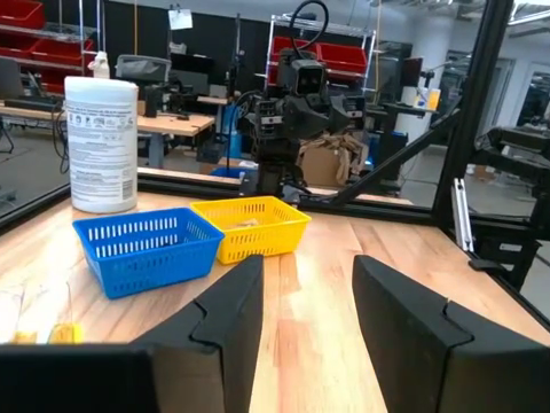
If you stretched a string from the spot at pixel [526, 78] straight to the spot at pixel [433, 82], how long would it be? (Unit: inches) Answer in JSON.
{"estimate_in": 45.3}

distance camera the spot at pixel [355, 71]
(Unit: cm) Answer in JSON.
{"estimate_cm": 424.0}

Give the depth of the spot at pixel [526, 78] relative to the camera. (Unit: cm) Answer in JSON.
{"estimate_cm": 431.9}

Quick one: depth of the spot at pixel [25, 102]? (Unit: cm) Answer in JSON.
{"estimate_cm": 207.8}

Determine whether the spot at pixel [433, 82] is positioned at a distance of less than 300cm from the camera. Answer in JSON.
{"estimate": false}

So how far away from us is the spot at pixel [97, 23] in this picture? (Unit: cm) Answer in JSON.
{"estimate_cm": 415.8}

